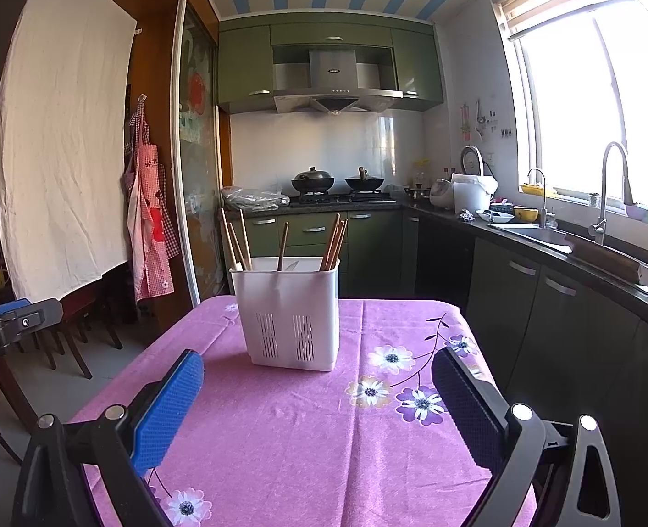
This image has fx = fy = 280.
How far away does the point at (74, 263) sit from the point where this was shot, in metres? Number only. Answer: 0.77
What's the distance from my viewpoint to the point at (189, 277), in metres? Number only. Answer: 1.32
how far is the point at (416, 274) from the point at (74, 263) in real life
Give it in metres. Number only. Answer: 1.85
